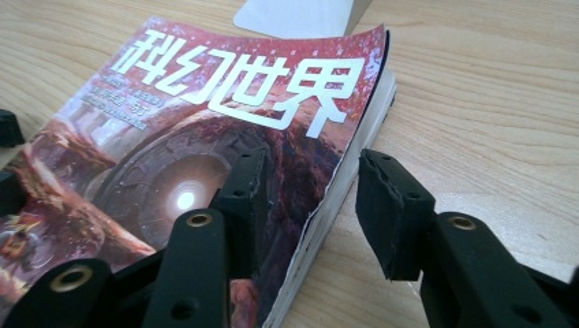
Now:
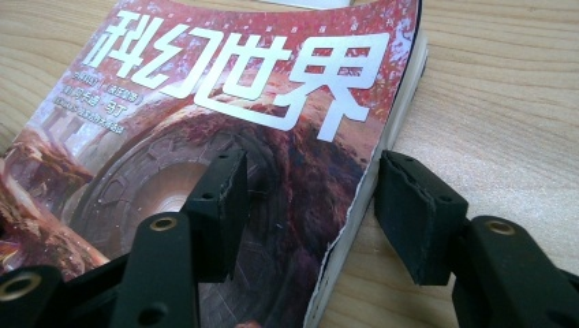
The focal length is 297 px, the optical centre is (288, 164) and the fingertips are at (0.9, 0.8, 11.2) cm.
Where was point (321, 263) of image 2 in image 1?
[303, 227]
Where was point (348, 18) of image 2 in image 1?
[335, 45]
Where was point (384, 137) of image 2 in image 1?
[358, 137]
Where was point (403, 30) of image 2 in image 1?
[374, 56]
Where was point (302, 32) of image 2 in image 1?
[299, 54]
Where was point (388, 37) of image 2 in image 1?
[363, 61]
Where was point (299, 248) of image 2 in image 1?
[286, 218]
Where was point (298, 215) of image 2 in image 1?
[287, 193]
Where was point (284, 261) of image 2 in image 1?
[273, 229]
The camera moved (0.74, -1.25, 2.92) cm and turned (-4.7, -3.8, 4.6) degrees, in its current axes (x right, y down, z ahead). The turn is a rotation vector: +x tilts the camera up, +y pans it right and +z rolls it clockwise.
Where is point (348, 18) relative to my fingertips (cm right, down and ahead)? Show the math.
Match in image 1: (335, 45)
Lens distortion: small
With the camera's turn undone = (335, 45) rotated by (4.7, 3.8, -4.6) degrees = (346, 10)
Shift in y = 10 - 18 = -8 px, too small to triangulate
Depth ≈ 12.1 cm
Right of the camera = (x - centre x) × depth / focal length = (348 - 288) × 12.1 / 297 = 2.4 cm
Down from the camera = (y - centre y) × depth / focal length = (18 - 164) × 12.1 / 297 = -5.9 cm
Offset = (right, down, depth) - fingertips = (2.4, -5.9, 12.1) - (0.9, 0.8, 11.2) = (1.5, -6.7, 0.9) cm
Between the fingers? no
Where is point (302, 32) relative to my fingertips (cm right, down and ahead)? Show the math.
Match in image 1: (299, 54)
Lens distortion: small
With the camera's turn undone = (299, 54) rotated by (4.7, 3.8, -4.6) degrees = (309, 24)
Shift in y = 24 - 32 = -8 px, too small to triangulate
Depth ≈ 12.9 cm
Right of the camera = (x - centre x) × depth / focal length = (302 - 288) × 12.9 / 297 = 0.6 cm
Down from the camera = (y - centre y) × depth / focal length = (32 - 164) × 12.9 / 297 = -5.7 cm
Offset = (right, down, depth) - fingertips = (0.6, -5.7, 12.9) - (0.9, 0.8, 11.2) = (-0.3, -6.5, 1.7) cm
Between the fingers? no
